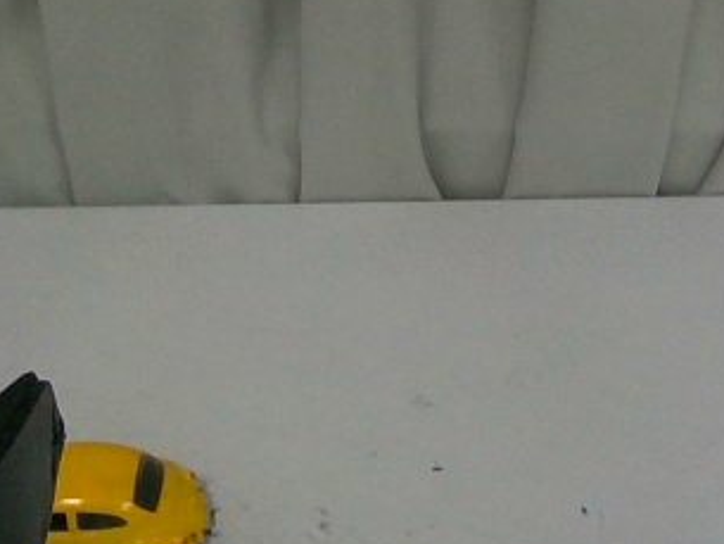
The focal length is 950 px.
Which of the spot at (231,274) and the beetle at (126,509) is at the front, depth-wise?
It's the beetle at (126,509).

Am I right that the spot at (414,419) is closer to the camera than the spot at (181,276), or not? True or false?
true

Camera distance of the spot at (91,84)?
Around 519 mm.

